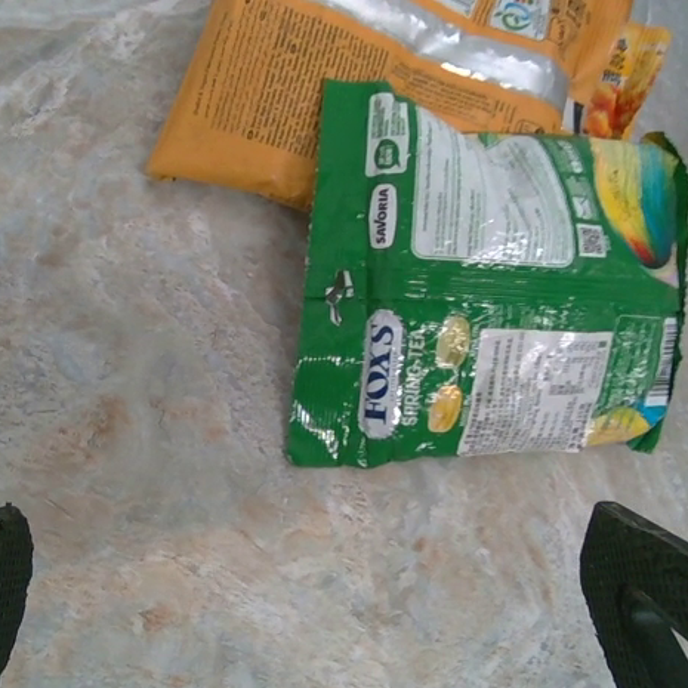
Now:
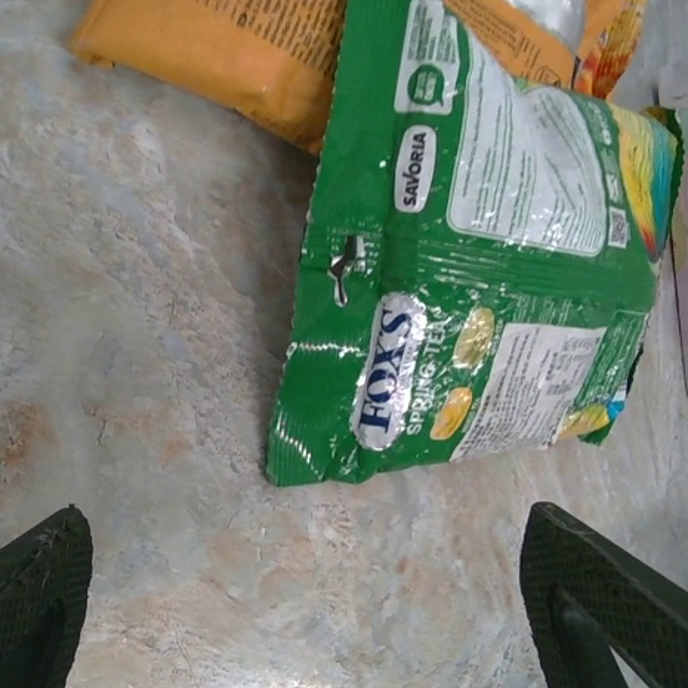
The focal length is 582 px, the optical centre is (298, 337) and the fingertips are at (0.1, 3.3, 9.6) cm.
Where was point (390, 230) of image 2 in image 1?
[370, 263]
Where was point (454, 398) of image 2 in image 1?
[444, 394]
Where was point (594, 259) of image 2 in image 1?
[565, 269]
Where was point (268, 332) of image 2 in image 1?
[291, 351]
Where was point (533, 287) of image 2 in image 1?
[503, 297]
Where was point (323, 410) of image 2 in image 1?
[330, 406]
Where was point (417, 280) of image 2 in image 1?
[393, 299]
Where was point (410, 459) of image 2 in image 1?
[415, 449]
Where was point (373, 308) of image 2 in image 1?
[364, 324]
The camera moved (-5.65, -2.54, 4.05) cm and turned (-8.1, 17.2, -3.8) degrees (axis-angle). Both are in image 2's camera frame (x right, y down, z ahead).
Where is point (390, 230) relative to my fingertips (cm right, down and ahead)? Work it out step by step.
Same point in image 1: (370, 263)
Lens distortion: small
Corrected for the turn = (370, 263) rotated by (8.1, -17.2, 3.8) degrees = (201, 175)
Shift in x = 201 − 390 = -189 px
Pixels from centre = 201 − 298 = -97 px
Depth = (focal length × move right − pixels from centre × move ahead) / shift = (582 × (-5.65) − (-97) × 4.05) / (-189) = (-3288.3 − (-392.85)) / (-189) = -2895.45 / (-189) = 15.3 cm
Right of the camera = (x − centre x) × depth / focal length = (390 − 298) × 15.3 / 582 = 2.4 cm
Down from the camera = (y − centre y) × depth / focal length = (230 − 337) × 15.3 / 582 = -2.8 cm
From the fingertips = (right, down, depth) − fingertips = (2.4, -2.8, 15.3) − (0.1, 3.3, 9.6) = (2.3, -6.1, 5.7) cm
Between the fingers? no
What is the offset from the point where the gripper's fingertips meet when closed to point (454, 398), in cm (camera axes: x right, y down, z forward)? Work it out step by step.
Same point in image 1: (444, 394)
Lens distortion: small
Corrected for the turn = (444, 394) rotated by (8.1, -17.2, 3.8) degrees = (265, 314)
Shift in x = 265 − 454 = -189 px
Pixels from centre = 265 − 298 = -33 px
Depth = (focal length × move right − pixels from centre × move ahead) / shift = (582 × (-5.65) − (-33) × 4.05) / (-189) = (-3288.3 − (-133.65)) / (-189) = -3154.65 / (-189) = 16.7 cm
Right of the camera = (x − centre x) × depth / focal length = (454 − 298) × 16.7 / 582 = 4.5 cm
Down from the camera = (y − centre y) × depth / focal length = (398 − 337) × 16.7 / 582 = 1.8 cm
From the fingertips = (right, down, depth) − fingertips = (4.5, 1.8, 16.7) − (0.1, 3.3, 9.6) = (4.4, -1.5, 7.1) cm
Between the fingers? no
